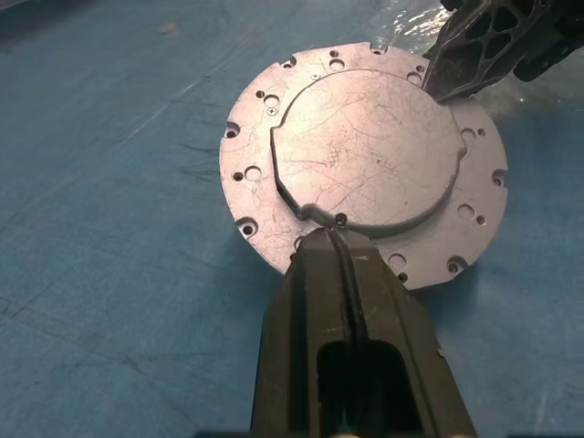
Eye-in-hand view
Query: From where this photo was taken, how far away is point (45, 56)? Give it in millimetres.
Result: 347mm
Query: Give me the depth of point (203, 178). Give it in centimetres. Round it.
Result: 19cm
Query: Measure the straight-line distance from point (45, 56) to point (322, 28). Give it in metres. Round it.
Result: 0.27m
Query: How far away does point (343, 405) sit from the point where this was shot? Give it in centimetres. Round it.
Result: 6cm
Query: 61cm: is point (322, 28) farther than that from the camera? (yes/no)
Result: no
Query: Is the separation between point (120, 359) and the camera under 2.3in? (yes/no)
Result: no
